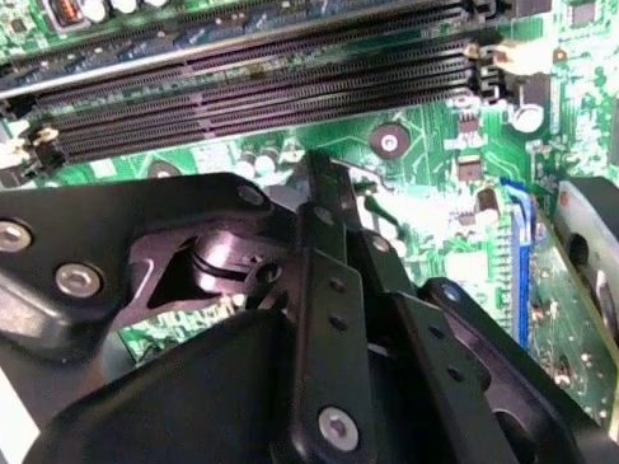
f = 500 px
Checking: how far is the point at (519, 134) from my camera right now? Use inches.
About 5.8 inches.
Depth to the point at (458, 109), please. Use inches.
About 5.7 inches.
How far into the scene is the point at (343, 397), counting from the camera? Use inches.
About 2.8 inches.
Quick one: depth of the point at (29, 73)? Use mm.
About 127 millimeters.
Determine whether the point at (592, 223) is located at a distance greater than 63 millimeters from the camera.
Yes.
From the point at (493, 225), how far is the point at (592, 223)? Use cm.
About 5.2 centimeters.
